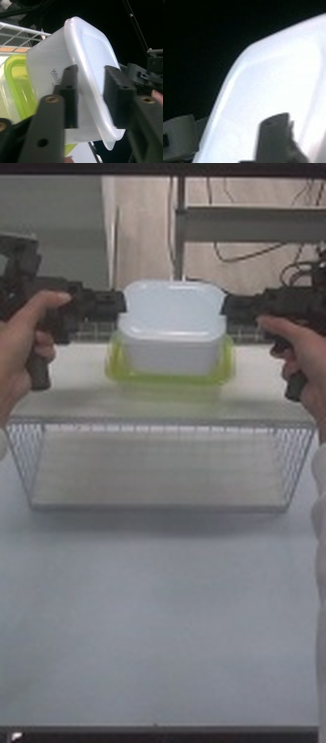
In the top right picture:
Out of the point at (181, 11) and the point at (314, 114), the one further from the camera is the point at (181, 11).
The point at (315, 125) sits 4 in from the camera.
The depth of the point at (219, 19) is 50 in.
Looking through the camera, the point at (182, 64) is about 47 in away.
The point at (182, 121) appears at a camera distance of 8 in.
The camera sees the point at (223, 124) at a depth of 8 in.
